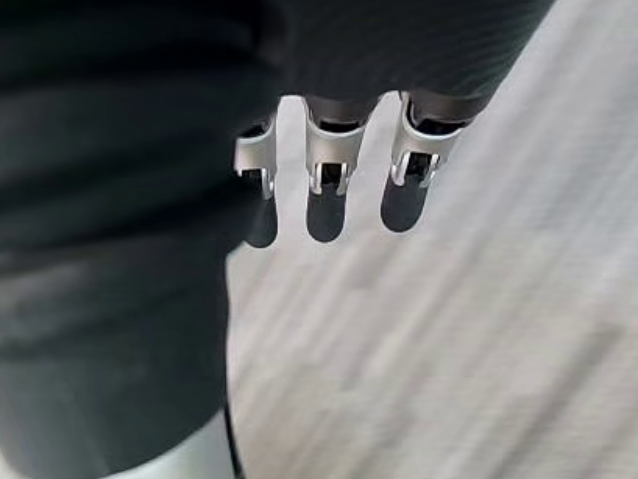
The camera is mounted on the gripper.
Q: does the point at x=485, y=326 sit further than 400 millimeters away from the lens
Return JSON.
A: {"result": true}
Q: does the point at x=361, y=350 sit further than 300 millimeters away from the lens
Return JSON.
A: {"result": true}
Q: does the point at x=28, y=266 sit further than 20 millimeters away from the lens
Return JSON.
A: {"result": true}
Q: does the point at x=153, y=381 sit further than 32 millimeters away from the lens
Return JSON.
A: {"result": true}
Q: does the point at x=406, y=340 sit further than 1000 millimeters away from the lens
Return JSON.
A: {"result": false}
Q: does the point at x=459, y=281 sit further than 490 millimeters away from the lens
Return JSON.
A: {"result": true}
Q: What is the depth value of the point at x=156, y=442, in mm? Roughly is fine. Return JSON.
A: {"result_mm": 59}
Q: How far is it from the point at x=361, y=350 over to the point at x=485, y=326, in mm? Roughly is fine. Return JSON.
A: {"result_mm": 193}
